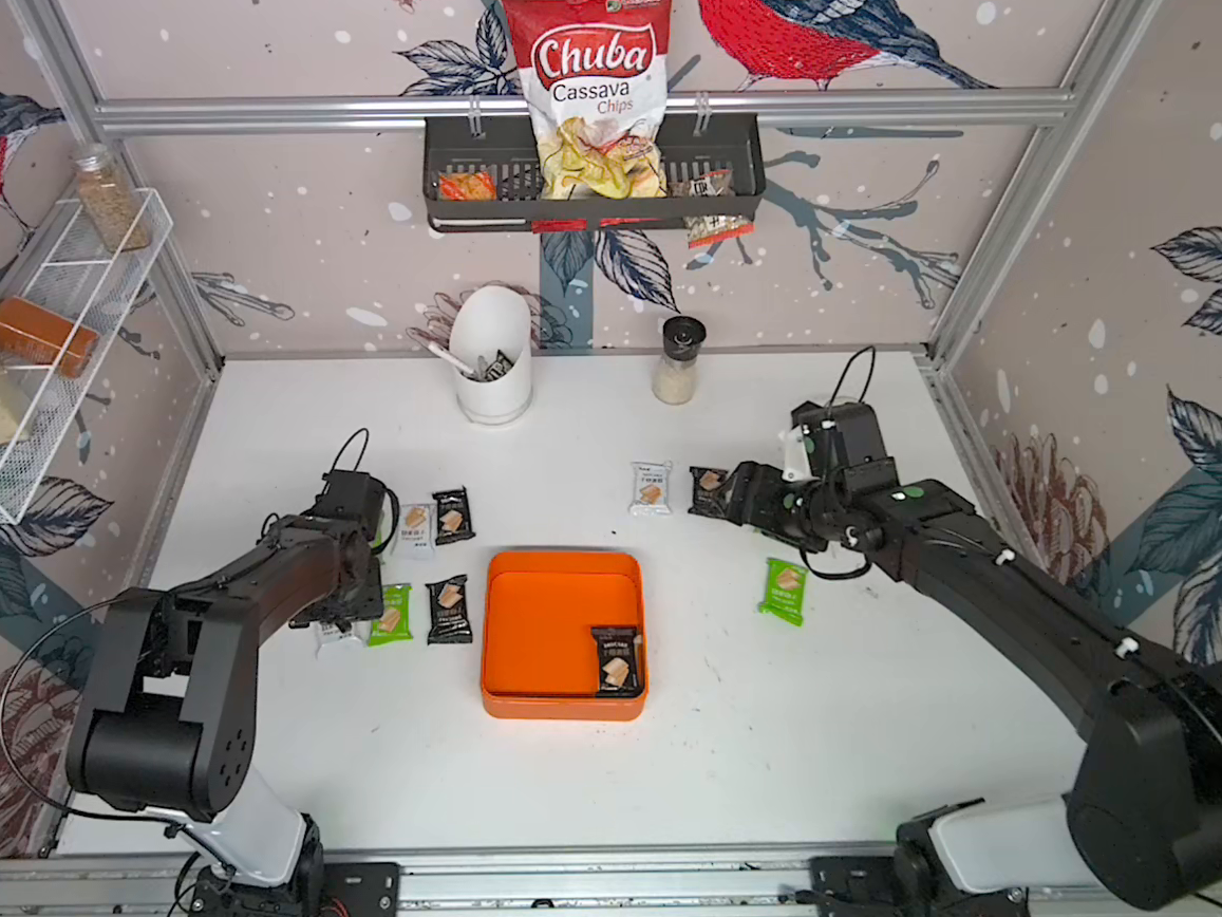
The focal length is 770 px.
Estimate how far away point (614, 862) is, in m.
0.777
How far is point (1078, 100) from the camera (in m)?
0.917
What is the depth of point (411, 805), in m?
0.815
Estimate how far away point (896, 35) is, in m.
0.916
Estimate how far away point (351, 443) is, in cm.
82.7
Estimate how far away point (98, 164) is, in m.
0.840
